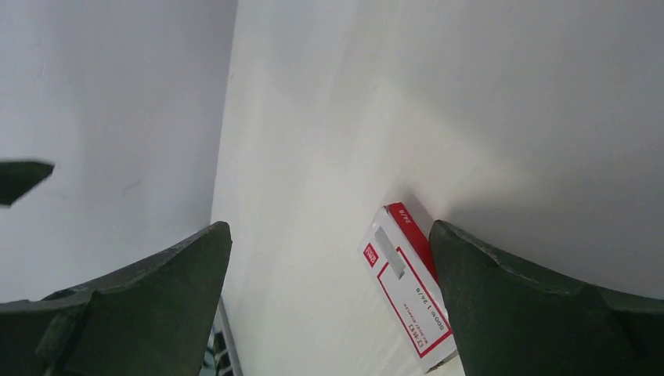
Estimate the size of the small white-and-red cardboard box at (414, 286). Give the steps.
True size ≈ 6.9 cm
Edges: (376, 215), (452, 356)
Apparent size = √((452 − 376)² + (356 − 215)²) = 160 px
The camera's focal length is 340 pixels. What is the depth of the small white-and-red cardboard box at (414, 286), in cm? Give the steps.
Depth = focal length × true size / apparent size = 340 × 6.9 / 160 = 14.7 cm
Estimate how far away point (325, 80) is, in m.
0.222
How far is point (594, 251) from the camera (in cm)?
9.8
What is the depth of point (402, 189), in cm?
16.5
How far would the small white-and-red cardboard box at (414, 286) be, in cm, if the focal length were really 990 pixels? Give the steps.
Depth = focal length × true size / apparent size = 990 × 6.9 / 160 = 42.7 cm
